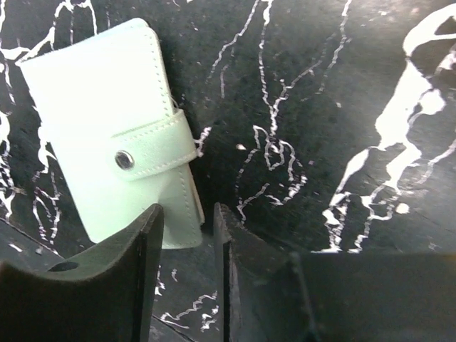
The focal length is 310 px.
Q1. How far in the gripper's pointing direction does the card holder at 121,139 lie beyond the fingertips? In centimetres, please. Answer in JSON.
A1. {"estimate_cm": 2.0}

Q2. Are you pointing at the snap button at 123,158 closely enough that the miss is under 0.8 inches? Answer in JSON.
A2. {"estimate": false}

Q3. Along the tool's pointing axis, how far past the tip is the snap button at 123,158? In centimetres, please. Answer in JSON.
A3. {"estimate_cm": 1.6}

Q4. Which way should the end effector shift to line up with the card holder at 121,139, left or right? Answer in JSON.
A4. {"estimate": "left"}

